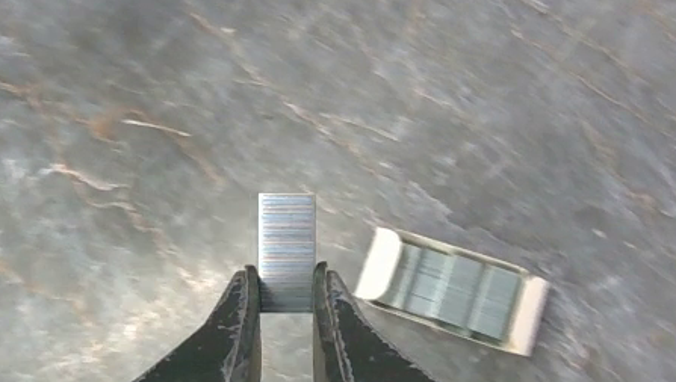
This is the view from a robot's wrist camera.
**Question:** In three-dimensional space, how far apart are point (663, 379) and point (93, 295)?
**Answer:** 9.2 inches

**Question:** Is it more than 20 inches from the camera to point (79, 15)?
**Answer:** Nope

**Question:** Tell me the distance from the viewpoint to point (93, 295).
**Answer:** 11.1 inches

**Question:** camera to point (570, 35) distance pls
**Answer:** 11.6 inches

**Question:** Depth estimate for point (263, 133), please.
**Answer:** 11.7 inches

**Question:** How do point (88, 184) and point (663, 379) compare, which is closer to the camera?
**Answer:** Point (663, 379)

